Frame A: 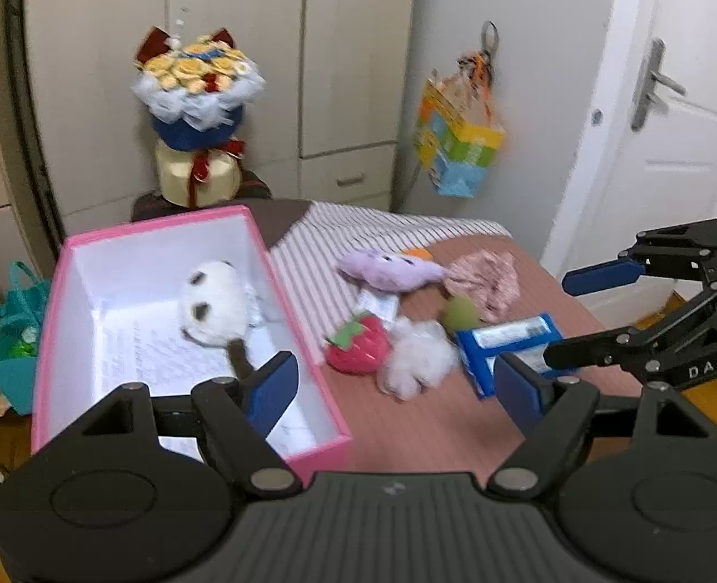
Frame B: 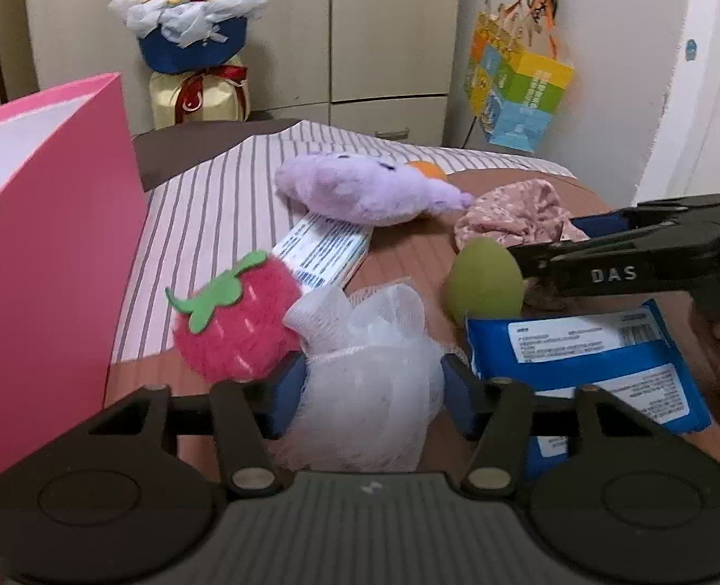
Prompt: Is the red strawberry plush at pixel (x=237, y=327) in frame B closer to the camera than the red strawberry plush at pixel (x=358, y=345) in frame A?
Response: yes

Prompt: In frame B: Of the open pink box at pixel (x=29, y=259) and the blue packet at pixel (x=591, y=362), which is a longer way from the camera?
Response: blue packet

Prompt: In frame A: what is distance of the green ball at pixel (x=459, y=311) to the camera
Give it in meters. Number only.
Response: 0.443

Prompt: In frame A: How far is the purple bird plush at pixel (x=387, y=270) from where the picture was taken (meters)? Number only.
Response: 0.448

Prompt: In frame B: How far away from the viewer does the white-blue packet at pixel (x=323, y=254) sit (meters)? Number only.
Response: 0.216

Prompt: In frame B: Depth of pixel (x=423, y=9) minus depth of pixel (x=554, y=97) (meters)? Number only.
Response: 0.228

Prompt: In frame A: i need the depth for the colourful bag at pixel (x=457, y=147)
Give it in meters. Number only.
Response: 0.884

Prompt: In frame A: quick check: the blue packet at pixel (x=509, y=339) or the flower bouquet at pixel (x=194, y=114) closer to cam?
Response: blue packet

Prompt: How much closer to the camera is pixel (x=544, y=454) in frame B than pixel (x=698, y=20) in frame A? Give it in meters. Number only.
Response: 0.437

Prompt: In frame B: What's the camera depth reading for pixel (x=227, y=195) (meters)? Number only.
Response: 0.289

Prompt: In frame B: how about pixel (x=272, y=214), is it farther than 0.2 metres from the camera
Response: yes

